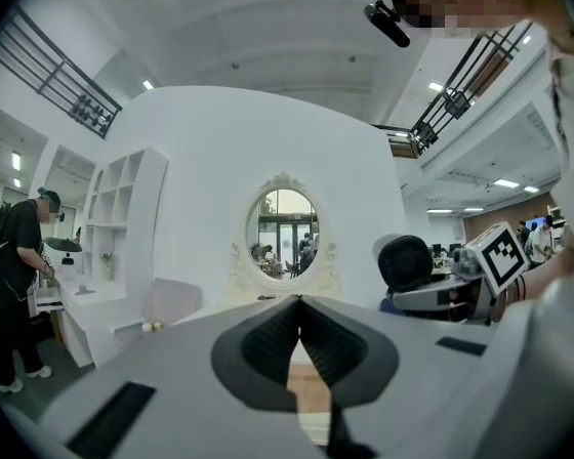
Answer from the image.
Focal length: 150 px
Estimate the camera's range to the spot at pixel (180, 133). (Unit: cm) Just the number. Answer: 115.5
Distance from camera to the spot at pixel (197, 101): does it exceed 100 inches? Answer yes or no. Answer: no
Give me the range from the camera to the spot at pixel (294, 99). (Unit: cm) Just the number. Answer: 107.9
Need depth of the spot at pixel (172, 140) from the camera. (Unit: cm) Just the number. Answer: 115.5
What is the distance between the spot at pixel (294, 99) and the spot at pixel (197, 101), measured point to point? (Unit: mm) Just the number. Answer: 1049
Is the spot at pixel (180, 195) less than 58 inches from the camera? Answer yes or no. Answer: yes
